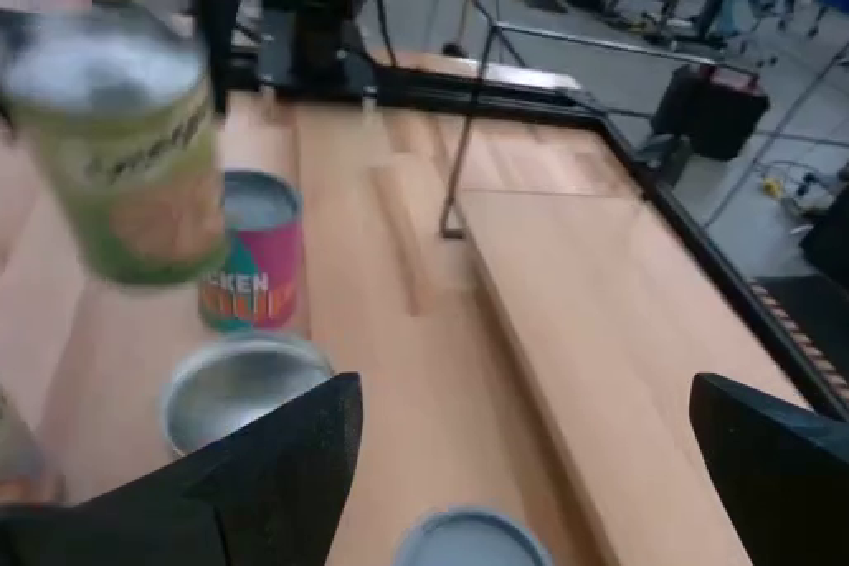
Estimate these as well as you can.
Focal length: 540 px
What move in the gripper's own frame would carry the fingertips to the tuna can at (98, 75)?
Answer: 5.5 inches left / 2.5 inches up / 3.8 inches forward
